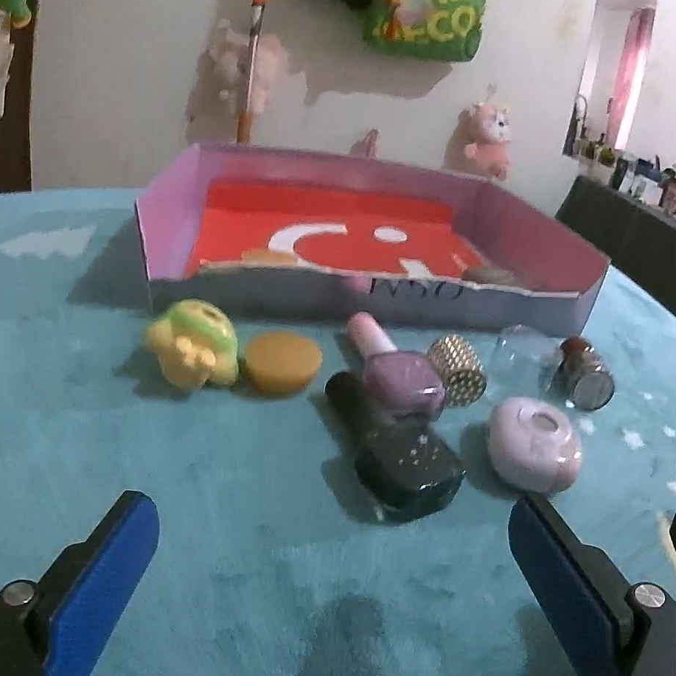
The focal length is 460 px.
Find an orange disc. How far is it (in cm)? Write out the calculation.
Position in the image: (280, 362)
Edges: (242, 363), (321, 363)
Apparent size = 321 - 242 = 79 px
True size ≈ 3.7 cm
Distance from the camera = focal length * true size / apparent size = 460 * 3.7 / 79 = 21.5 cm
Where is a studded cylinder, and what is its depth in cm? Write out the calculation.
Position in the image: (457, 369)
Edges: (443, 336), (471, 404)
Apparent size = sqrt((471 - 443)^2 + (404 - 336)^2) = 74 px
True size ≈ 3.8 cm
Distance from the camera = focal length * true size / apparent size = 460 * 3.8 / 74 = 23.6 cm
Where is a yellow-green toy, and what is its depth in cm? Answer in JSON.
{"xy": [193, 345], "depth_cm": 19.4}
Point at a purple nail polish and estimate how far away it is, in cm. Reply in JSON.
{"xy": [398, 373], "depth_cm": 21.2}
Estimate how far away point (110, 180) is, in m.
1.201
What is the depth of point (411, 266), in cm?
37.3
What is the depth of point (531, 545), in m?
0.096
